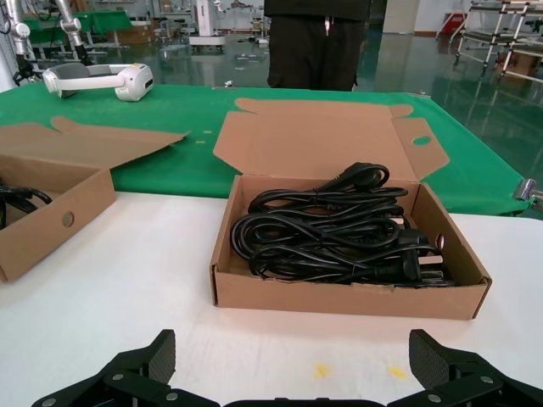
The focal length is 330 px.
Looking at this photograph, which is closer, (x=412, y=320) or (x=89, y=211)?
(x=412, y=320)

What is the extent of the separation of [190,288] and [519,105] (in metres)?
4.084

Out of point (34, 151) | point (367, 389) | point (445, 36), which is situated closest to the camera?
point (367, 389)

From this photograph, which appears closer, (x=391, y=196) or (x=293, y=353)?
(x=293, y=353)

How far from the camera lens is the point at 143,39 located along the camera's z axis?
557.8 centimetres

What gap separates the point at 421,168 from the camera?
0.447 metres

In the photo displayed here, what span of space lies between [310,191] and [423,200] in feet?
0.473

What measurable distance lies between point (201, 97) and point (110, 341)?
2.343ft

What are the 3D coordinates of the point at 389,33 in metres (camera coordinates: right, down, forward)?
(2.210, -3.254, 6.237)

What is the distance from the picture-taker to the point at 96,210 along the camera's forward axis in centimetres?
43.9

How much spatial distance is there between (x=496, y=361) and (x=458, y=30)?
6.481 m

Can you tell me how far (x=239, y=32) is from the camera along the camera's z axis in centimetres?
561.3

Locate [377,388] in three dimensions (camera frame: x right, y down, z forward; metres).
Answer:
(0.080, 0.141, 0.253)

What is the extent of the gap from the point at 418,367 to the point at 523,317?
0.826 ft

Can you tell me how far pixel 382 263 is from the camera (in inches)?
12.46

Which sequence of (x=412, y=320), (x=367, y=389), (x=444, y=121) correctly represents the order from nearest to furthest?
(x=367, y=389)
(x=412, y=320)
(x=444, y=121)

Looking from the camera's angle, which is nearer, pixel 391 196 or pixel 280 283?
pixel 280 283

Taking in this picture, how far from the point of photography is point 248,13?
18.082 feet

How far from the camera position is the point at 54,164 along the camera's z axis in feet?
1.545

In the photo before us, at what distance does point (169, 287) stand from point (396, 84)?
4.033 meters

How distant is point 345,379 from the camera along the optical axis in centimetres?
25.9

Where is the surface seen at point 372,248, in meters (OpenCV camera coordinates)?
(0.101, 0.045, 0.340)

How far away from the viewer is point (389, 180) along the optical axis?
0.434 meters
